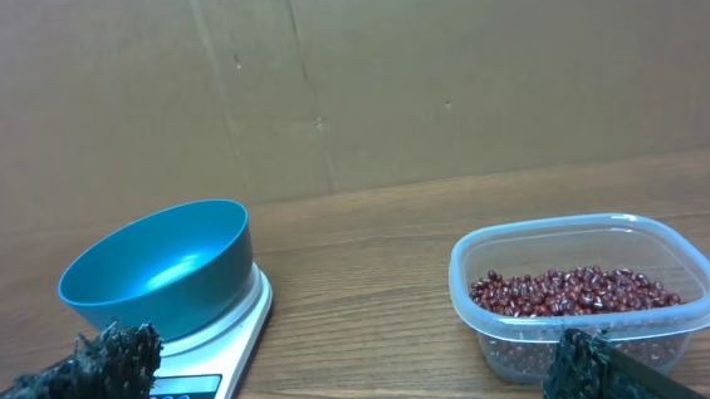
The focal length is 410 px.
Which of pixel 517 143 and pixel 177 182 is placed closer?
pixel 517 143

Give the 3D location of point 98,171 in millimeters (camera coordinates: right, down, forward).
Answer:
(-448, -49, 712)

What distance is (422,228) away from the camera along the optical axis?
0.50m

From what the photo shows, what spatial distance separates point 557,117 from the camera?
0.56 metres

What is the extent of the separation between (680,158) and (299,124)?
0.52 meters

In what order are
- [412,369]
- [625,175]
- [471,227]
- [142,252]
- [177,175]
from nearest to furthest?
[412,369] → [142,252] → [471,227] → [625,175] → [177,175]

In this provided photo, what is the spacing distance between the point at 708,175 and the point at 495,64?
28.3 centimetres

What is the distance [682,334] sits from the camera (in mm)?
222

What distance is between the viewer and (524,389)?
0.920 ft

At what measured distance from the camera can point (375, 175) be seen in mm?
635

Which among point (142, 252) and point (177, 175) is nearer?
point (142, 252)

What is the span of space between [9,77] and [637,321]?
2.883ft

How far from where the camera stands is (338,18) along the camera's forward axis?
21.45 inches

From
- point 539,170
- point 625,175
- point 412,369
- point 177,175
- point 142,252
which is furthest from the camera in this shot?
point 177,175

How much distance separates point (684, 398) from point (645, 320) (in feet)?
0.65

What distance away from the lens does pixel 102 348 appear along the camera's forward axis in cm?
7.7

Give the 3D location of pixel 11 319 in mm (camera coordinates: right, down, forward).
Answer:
(-431, 151, 512)

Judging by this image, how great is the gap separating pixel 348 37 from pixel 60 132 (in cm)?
51.9

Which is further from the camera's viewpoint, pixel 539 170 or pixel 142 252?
pixel 539 170

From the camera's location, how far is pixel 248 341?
35.4cm

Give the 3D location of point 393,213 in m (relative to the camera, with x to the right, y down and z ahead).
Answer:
(0.053, 0.020, 0.551)

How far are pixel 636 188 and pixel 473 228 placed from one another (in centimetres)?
20.2

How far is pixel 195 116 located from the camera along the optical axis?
639 millimetres
